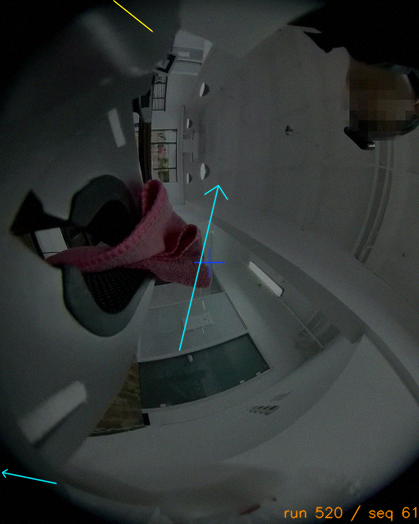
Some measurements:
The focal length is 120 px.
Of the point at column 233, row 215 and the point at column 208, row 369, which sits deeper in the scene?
the point at column 233, row 215
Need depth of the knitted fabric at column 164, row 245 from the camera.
0.09 m
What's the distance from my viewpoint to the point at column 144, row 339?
2.05 m
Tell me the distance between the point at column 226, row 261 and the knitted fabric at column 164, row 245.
4.06 m
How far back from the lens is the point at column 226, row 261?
4.12 m
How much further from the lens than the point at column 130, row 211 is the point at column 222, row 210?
3.06 m
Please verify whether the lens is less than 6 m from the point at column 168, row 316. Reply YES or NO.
YES
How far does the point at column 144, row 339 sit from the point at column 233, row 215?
3.21 m
